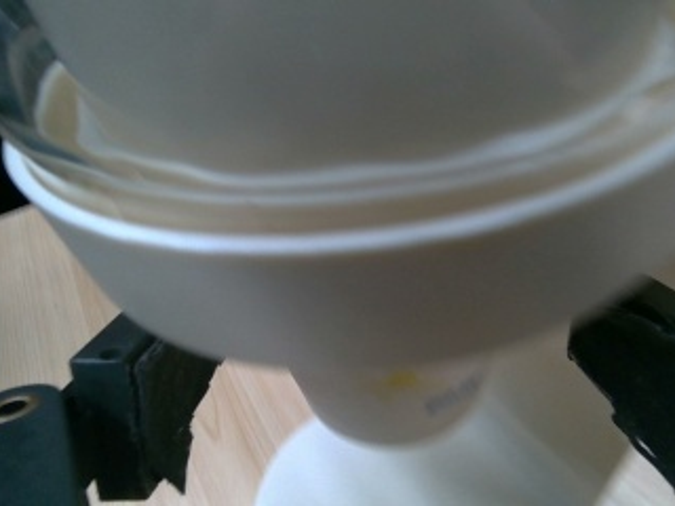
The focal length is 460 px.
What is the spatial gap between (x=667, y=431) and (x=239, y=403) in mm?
210

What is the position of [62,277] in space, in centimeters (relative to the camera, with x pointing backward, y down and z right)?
(-35.3, 1.8, -20.8)

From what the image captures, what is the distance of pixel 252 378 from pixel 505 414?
135 mm

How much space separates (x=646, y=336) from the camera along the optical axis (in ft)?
0.23

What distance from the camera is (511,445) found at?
0.18 meters

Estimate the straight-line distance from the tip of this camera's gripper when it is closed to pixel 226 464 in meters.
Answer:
0.16

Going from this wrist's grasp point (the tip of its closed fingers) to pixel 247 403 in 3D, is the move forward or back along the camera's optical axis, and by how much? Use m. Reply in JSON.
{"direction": "forward", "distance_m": 0.131}

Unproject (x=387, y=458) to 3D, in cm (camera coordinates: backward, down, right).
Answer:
(-19.9, 9.0, 2.2)

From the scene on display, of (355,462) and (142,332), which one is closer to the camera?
(142,332)

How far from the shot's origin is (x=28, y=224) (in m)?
0.42

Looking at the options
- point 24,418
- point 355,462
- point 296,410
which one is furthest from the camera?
point 296,410

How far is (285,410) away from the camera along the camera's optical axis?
0.24m

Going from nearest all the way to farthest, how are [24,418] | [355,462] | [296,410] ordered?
[24,418]
[355,462]
[296,410]

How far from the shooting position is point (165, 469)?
0.07 m

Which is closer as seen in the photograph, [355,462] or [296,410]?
[355,462]

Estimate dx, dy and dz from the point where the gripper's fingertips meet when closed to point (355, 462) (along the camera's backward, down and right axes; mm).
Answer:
(-89, 84, -5)

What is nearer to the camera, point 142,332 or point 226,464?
point 142,332

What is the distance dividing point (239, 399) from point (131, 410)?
0.19 meters

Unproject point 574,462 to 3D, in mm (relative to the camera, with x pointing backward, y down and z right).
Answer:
(-167, 79, 89)

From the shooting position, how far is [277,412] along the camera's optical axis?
0.24m

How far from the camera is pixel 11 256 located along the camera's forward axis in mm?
384

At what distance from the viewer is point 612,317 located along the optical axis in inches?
3.04

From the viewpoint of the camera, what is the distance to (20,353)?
29.8 centimetres

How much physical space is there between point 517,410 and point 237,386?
0.15 m

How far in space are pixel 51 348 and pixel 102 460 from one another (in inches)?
10.73
